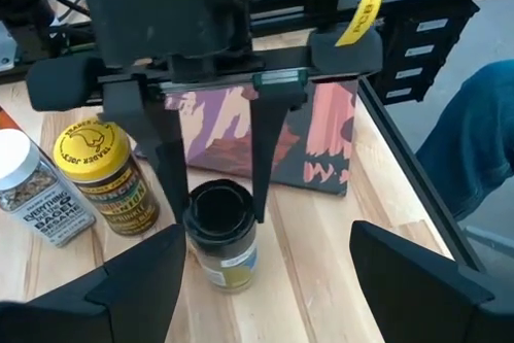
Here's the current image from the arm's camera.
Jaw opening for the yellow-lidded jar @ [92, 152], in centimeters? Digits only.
4.4

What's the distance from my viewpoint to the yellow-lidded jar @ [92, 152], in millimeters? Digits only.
221

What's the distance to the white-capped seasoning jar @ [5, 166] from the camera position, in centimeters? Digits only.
21.8

